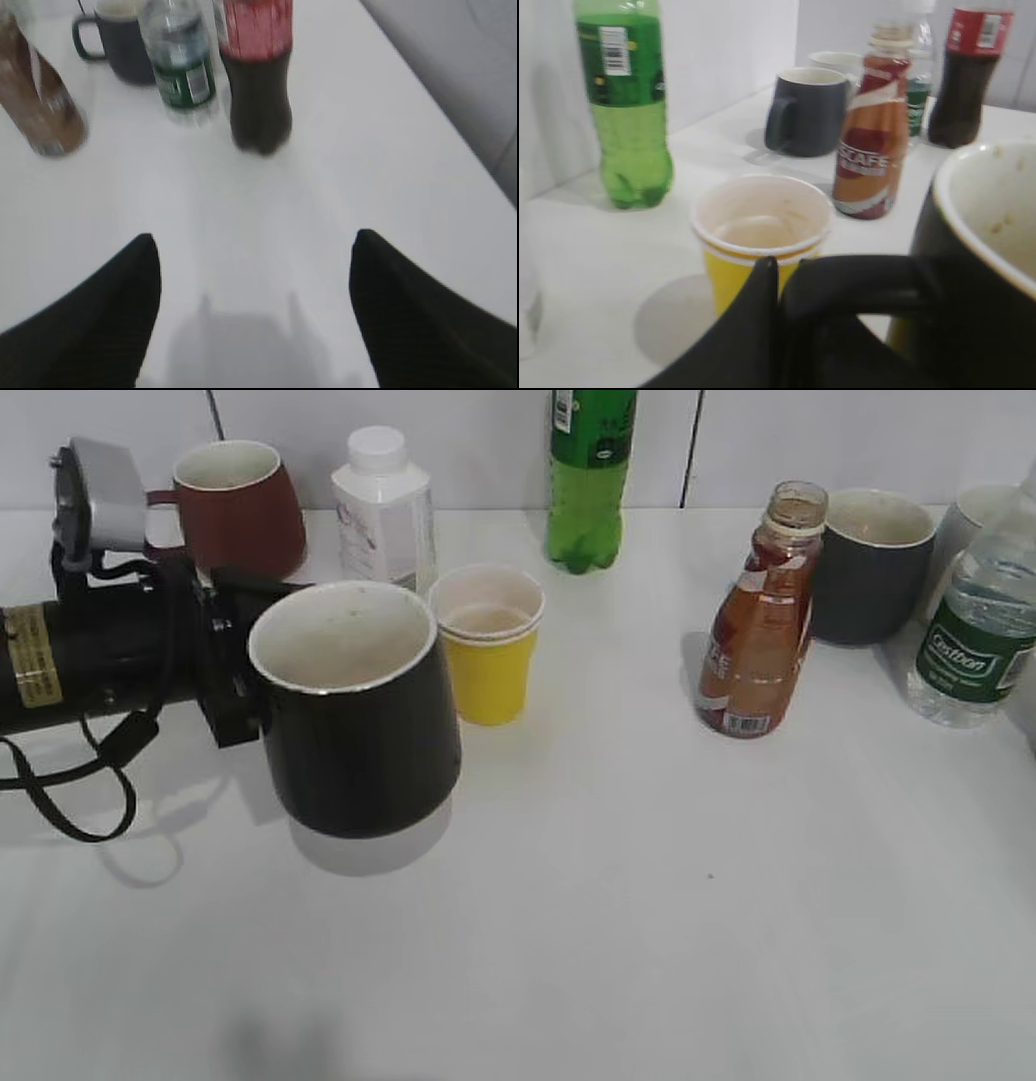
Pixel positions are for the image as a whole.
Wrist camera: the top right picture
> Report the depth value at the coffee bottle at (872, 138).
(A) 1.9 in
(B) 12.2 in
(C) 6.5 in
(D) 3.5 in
B
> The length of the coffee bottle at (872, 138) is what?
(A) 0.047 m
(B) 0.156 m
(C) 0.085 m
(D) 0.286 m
B
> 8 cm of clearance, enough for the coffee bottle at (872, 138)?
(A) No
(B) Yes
B
